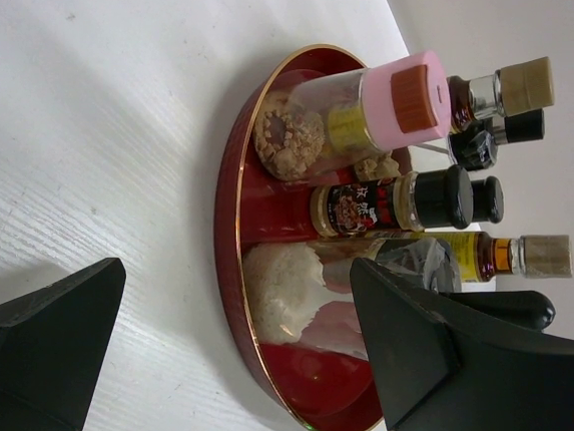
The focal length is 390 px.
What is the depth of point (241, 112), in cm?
24.4
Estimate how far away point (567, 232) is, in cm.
71.8
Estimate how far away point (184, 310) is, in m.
0.208
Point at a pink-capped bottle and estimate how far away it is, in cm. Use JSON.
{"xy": [328, 122], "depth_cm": 22.2}
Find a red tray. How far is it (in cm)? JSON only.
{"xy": [326, 390], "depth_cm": 30.0}
